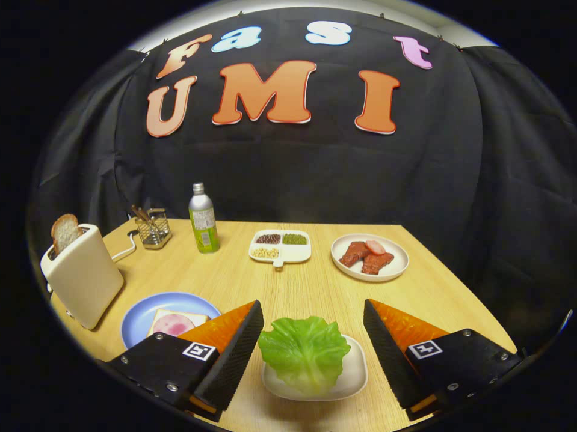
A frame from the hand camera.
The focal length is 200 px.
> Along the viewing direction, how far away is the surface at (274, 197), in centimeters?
I'd estimate 73.3 cm.
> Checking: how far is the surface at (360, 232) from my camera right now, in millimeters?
Depth: 617 mm.
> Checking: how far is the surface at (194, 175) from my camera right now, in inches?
The depth is 29.1 in.
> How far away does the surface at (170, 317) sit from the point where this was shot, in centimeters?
The surface at (170, 317) sits about 22.9 cm away.
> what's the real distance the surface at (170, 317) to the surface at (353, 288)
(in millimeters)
My estimate is 352 mm.
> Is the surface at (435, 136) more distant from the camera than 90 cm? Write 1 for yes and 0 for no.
0
